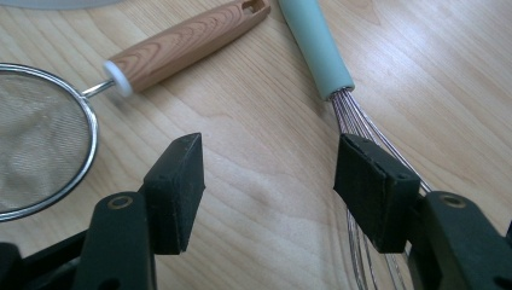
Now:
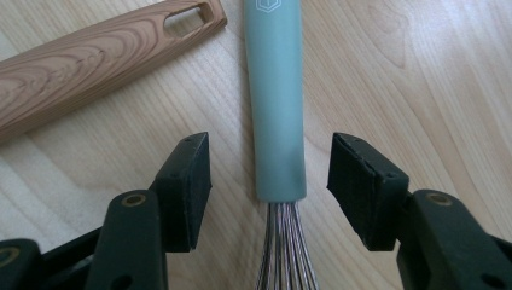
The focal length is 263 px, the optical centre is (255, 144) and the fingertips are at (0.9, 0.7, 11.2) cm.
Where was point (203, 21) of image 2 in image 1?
[255, 10]
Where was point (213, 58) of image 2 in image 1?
[267, 33]
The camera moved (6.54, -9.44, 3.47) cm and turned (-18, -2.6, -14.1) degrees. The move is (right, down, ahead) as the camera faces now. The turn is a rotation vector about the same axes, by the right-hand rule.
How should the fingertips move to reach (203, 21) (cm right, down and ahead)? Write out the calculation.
Same point in image 1: (255, 10)
Lens distortion: small
With the camera's turn undone = (255, 10) rotated by (18, 2.6, 14.1) degrees = (322, -112)
Shift in y = -112 − 21 = -133 px
Pixels from centre = -112 − 144 = -256 px
Depth = (focal length × move down − pixels from centre × move ahead) / shift = (263 × (-9.44) − (-256) × 3.47) / (-133) = (-2482.72 − (-888.32)) / (-133) = -1594.4 / (-133) = 12.0 cm
Right of the camera = (x − centre x) × depth / focal length = (203 − 255) × 12.0 / 263 = -2.4 cm
Down from the camera = (y − centre y) × depth / focal length = (21 − 144) × 12.0 / 263 = -5.6 cm
Offset = (right, down, depth) − fingertips = (-2.4, -5.6, 12.0) − (0.9, 0.7, 11.2) = (-3.3, -6.3, 0.8) cm
Would closing now pinch that exact spot? no
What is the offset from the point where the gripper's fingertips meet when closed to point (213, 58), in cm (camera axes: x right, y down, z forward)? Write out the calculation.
Same point in image 1: (267, 33)
Lens distortion: small
With the camera's turn undone = (267, 33) rotated by (18, 2.6, 14.1) degrees = (327, -74)
Shift in y = -74 − 58 = -132 px
Pixels from centre = -74 − 144 = -218 px
Depth = (focal length × move down − pixels from centre × move ahead) / shift = (263 × (-9.44) − (-218) × 3.47) / (-132) = (-2482.72 − (-756.46)) / (-132) = -1726.26 / (-132) = 13.1 cm
Right of the camera = (x − centre x) × depth / focal length = (213 − 255) × 13.1 / 263 = -2.1 cm
Down from the camera = (y − centre y) × depth / focal length = (58 − 144) × 13.1 / 263 = -4.3 cm
Offset = (right, down, depth) − fingertips = (-2.1, -4.3, 13.1) − (0.9, 0.7, 11.2) = (-3.0, -5.0, 1.9) cm
Would closing now pinch that exact spot? no
